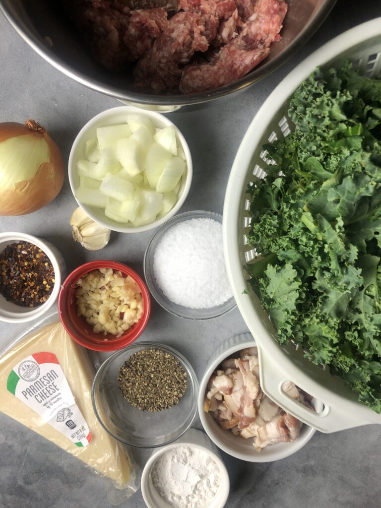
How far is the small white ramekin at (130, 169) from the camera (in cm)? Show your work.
Endpoints: (130, 107), (130, 233)
Actual size ~ 10.4 cm
Size in pixels = 233 - 107 = 126 px
Focal length ~ 450 px
Depth = focal length * actual size / size in pixels = 450 * 10.4 / 126 = 37.1 cm
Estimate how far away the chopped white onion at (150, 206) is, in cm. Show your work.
Endpoints: (150, 190), (150, 223)
Actual size ~ 2.7 cm
Size in pixels = 223 - 190 = 33 px
Depth = focal length * actual size / size in pixels = 450 * 2.7 / 33 = 36.8 cm
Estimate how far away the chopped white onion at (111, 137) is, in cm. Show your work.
Endpoints: (96, 139), (131, 131)
Actual size ~ 2.9 cm
Size in pixels = sqrt((131 - 96)**2 + (139 - 131)**2) = 36 px
Depth = focal length * actual size / size in pixels = 450 * 2.9 / 36 = 36.2 cm
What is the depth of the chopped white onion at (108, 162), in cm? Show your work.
Endpoints: (94, 175), (119, 163)
Actual size ~ 2.3 cm
Size in pixels = sqrt((119 - 94)**2 + (175 - 163)**2) = 28 px
Depth = focal length * actual size / size in pixels = 450 * 2.3 / 28 = 37.0 cm
